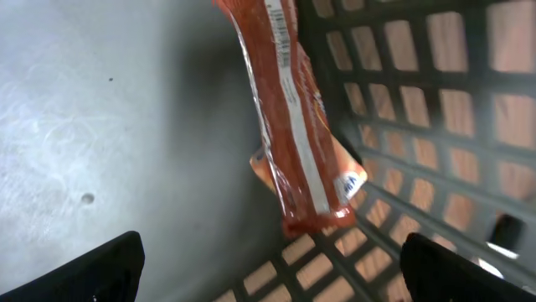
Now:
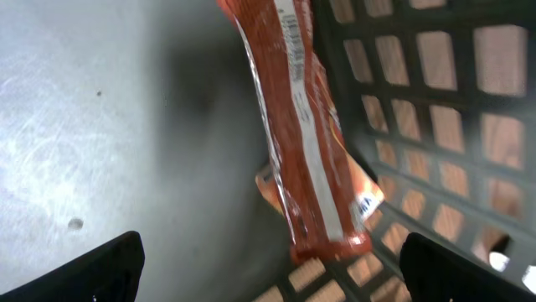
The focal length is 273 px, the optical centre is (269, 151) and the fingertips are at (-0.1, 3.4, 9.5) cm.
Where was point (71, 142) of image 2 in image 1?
[86, 122]
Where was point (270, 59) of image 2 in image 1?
[260, 47]
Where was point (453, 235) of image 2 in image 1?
[426, 205]
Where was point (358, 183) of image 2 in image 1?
[343, 162]
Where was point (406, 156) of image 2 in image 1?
[386, 137]
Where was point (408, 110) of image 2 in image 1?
[384, 93]
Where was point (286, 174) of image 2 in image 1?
[276, 150]
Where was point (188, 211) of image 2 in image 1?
[188, 189]
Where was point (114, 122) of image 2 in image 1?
[124, 106]
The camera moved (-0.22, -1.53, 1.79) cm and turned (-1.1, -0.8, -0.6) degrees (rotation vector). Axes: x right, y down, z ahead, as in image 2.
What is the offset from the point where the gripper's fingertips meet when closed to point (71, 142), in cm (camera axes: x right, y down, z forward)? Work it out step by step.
Same point in image 1: (86, 122)
Lens distortion: small
With the camera's turn undone = (86, 122) rotated by (1.1, 0.8, 0.6) degrees = (91, 115)
Disparity in y = 115 − 142 = -27 px
Pixels from centre = 115 − 151 = -36 px
Depth = (focal length × move down − pixels from centre × move ahead) / disparity = (273 × (-1.53) − (-36) × 1.79) / (-27) = (-417.69 − (-64.44)) / (-27) = -353.25 / (-27) = 13.1 cm
Right of the camera = (x − centre x) × depth / focal length = (71 − 269) × 13.1 / 273 = -9.5 cm
Down from the camera = (y − centre y) × depth / focal length = (142 − 151) × 13.1 / 273 = -0.4 cm
From the fingertips = (right, down, depth) − fingertips = (-9.5, -0.4, 13.1) − (-0.1, 3.4, 9.5) = (-9.4, -3.8, 3.6) cm
Between the fingers? no
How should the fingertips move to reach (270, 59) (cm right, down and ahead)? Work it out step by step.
Same point in image 1: (260, 47)
Lens distortion: small, but there's too little parallax to triangulate reliably
Estimated depth ≈ 13.0 cm
Right of the camera = (x − centre x) × depth / focal length = (270 − 269) × 13.0 / 273 = 0.0 cm
Down from the camera = (y − centre y) × depth / focal length = (59 − 151) × 13.0 / 273 = -4.4 cm
From the fingertips = (right, down, depth) − fingertips = (0.0, -4.4, 13.0) − (-0.1, 3.4, 9.5) = (0.1, -7.8, 3.5) cm
Between the fingers? no
